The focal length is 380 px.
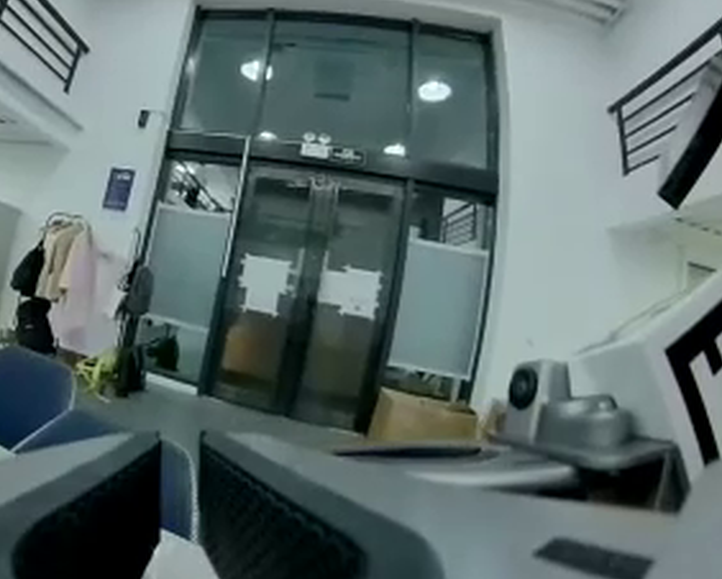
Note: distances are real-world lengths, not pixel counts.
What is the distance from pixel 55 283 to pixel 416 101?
13.876 feet

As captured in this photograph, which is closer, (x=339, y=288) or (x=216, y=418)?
(x=216, y=418)

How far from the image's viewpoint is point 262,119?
3.981m

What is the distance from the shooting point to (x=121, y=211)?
10.962 feet

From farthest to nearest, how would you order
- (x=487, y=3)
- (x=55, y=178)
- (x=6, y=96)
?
(x=487, y=3) → (x=55, y=178) → (x=6, y=96)

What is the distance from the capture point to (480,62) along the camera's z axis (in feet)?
14.753

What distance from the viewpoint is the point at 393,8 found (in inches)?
161.22

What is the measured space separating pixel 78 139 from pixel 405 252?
3.785m

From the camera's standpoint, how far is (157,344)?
3.657 m

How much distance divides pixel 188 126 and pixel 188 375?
278.1cm

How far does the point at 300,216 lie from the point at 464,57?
276.9 cm

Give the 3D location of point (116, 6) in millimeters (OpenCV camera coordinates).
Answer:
(-2648, -3576, 3389)

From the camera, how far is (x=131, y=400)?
2925mm

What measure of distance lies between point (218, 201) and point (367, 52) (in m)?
2.473

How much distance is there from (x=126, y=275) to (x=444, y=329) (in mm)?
3158

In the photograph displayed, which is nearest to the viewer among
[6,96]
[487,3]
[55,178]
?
[6,96]

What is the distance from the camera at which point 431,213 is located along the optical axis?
4267mm

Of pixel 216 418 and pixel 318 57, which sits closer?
pixel 216 418

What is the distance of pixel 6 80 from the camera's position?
2.070 meters

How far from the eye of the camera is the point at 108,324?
10.350 feet

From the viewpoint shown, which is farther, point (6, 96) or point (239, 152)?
point (239, 152)

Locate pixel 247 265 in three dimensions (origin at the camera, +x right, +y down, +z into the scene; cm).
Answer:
(-112.9, -24.3, 387.7)

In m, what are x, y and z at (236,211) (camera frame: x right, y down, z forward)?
(-1.236, -0.813, 3.854)
